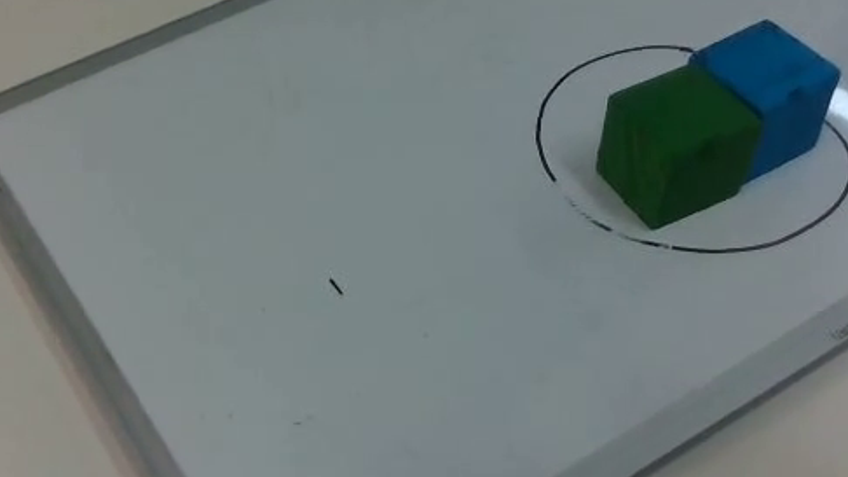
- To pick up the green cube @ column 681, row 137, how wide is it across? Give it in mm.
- Something like 77 mm.
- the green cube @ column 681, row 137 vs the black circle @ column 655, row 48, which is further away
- The black circle is the more distant one.
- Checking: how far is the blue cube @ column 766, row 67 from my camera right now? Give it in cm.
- 50.7 cm.
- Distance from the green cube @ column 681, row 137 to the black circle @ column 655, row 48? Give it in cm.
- Looks like 14.0 cm.
